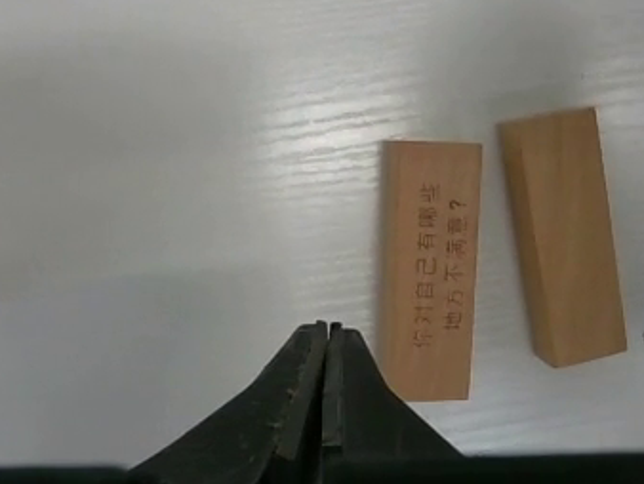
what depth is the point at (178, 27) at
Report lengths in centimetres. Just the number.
20.5
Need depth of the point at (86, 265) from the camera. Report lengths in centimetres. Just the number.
21.1
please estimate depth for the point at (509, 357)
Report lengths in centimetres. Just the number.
23.0
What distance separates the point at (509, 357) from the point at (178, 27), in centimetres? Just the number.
13.8
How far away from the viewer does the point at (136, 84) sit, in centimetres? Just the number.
20.6
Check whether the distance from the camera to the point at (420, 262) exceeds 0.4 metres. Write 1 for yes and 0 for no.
0
